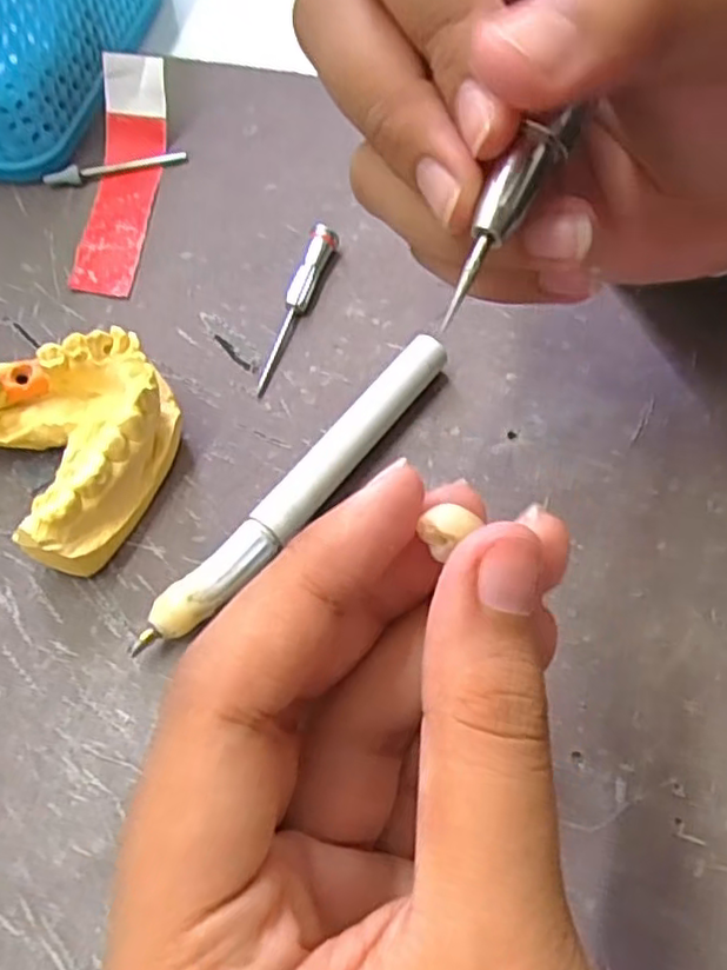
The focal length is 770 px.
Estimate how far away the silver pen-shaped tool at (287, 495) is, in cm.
20.0
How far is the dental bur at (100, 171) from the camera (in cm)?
26.7
